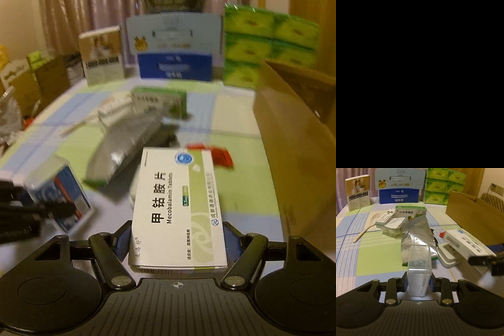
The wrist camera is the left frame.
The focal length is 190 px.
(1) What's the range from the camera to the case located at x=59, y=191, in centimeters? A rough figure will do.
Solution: 18 cm
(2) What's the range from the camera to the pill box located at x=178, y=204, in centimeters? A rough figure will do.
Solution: 13 cm
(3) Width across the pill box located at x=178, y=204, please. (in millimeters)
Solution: 60 mm
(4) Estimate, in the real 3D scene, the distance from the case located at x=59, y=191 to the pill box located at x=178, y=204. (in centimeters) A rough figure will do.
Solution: 13 cm
